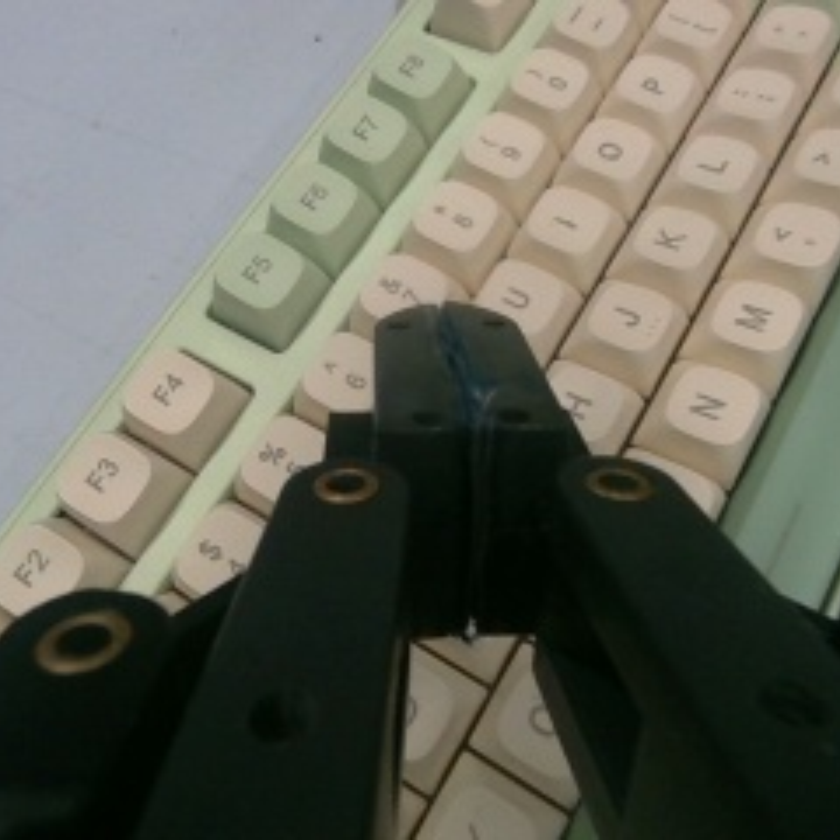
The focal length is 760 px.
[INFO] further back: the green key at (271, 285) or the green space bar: the green key
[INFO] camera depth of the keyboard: 6 in
